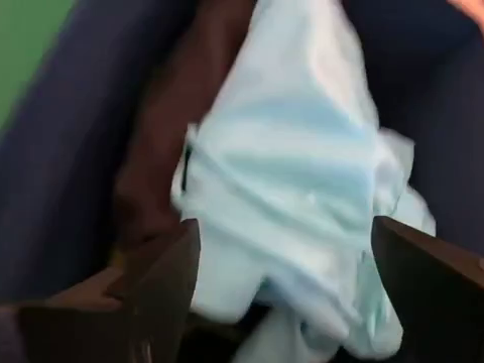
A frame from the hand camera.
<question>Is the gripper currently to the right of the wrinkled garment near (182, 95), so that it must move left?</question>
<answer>Yep</answer>
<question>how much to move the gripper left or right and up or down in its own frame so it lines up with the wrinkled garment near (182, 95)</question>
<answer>2.3 in to the left; 1.3 in up</answer>
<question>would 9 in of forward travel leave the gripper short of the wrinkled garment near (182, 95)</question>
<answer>Nope</answer>
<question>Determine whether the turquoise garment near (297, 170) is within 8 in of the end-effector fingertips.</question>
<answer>Yep</answer>
